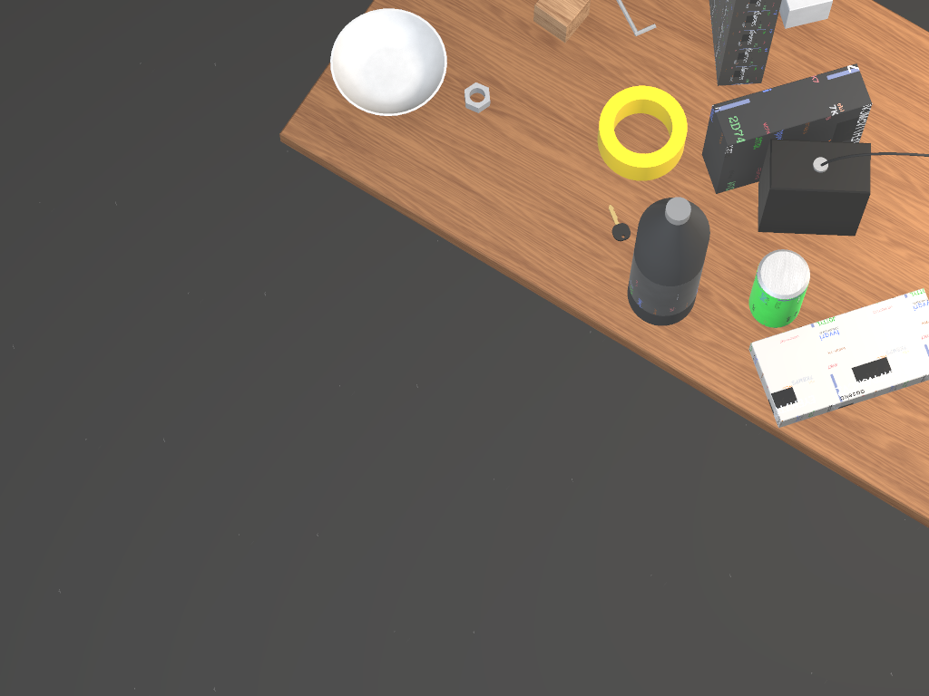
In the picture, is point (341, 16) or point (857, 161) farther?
point (341, 16)

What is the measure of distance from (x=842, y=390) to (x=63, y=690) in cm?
127.6

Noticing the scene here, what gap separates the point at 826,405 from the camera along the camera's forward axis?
3877 mm

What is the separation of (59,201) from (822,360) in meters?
1.347

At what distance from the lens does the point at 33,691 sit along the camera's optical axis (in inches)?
175.07

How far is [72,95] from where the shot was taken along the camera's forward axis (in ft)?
15.528

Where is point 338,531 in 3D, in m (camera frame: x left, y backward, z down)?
(0.185, -4.522, 0.270)

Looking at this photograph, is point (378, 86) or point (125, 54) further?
point (125, 54)

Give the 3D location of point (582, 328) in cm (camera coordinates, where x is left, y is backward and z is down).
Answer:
(-17.8, -462.0, -2.9)

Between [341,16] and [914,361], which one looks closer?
[914,361]

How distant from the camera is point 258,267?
4.648 metres

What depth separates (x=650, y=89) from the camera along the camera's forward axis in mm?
3988

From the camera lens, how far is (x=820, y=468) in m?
4.554

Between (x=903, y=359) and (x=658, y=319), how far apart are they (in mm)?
314

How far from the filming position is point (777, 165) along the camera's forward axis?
383.7cm

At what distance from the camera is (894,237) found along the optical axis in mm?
3977

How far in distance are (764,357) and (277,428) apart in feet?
3.110
